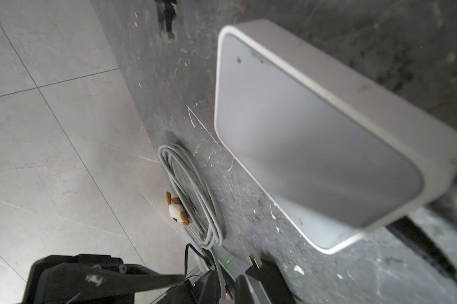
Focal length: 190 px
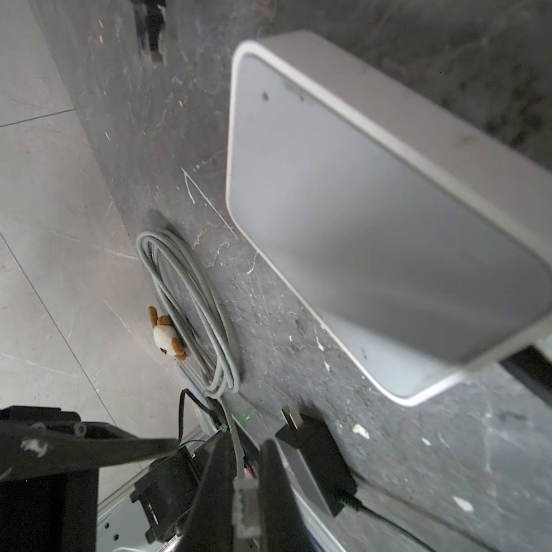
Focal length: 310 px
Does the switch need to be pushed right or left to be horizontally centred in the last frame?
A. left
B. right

A

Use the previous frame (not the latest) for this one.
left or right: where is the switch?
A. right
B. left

A

